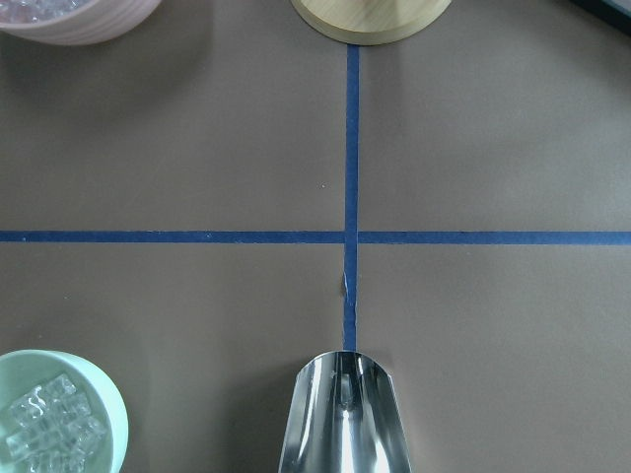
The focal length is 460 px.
Question: Is the spot at (308, 318) less than 70 centimetres away from where the picture was taken? Answer yes or no.
Answer: Yes.

Question: please estimate depth for the empty metal scoop
Measure in centimetres. Round it. Don't use digits.
Answer: Thirty-four centimetres.

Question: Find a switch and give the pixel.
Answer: Not visible.

